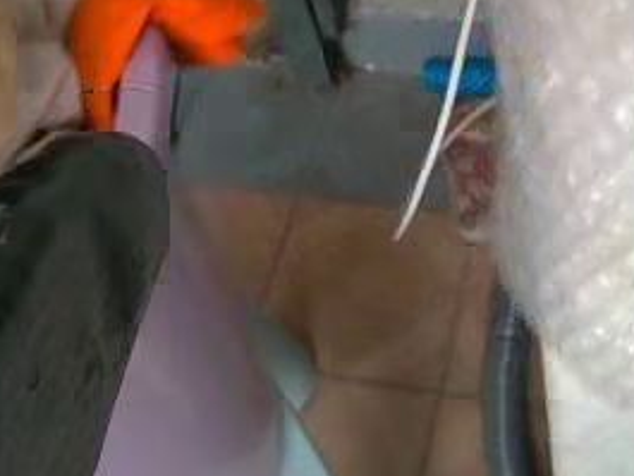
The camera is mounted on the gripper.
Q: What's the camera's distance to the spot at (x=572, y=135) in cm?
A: 24.9 centimetres
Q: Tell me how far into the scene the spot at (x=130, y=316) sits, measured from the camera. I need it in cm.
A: 9.8 centimetres
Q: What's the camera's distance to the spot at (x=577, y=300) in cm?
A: 29.2 centimetres
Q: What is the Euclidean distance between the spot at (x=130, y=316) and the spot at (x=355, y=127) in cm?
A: 100.7 centimetres
